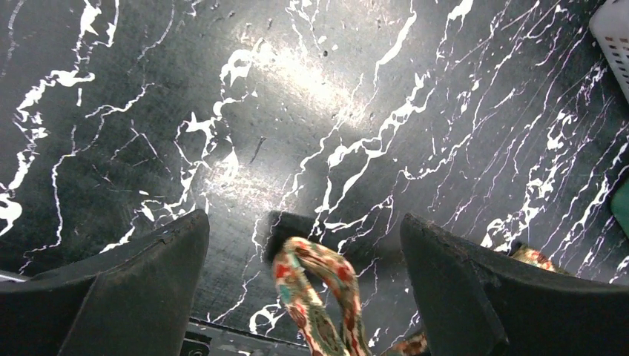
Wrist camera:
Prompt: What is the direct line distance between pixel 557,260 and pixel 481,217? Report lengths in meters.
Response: approximately 0.167 meters

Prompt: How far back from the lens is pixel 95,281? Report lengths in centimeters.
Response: approximately 7.1 centimeters

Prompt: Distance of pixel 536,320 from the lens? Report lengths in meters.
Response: approximately 0.062 meters

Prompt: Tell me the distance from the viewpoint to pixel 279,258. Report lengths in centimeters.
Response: approximately 26.5 centimeters

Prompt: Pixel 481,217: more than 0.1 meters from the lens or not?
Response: yes

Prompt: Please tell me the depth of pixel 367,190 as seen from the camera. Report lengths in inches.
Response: approximately 11.5 inches

